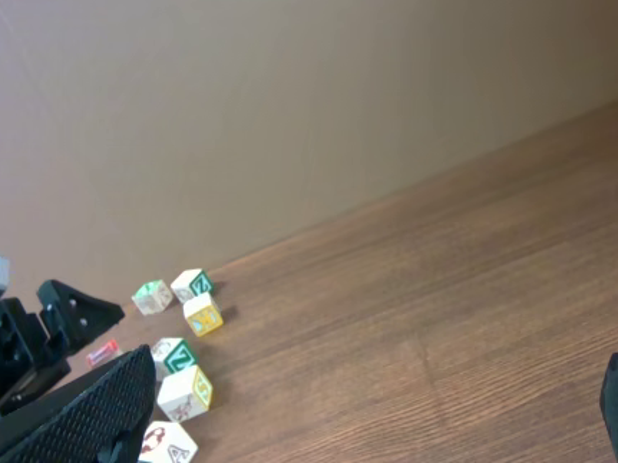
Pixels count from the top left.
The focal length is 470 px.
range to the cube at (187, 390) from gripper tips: 0.34 m.
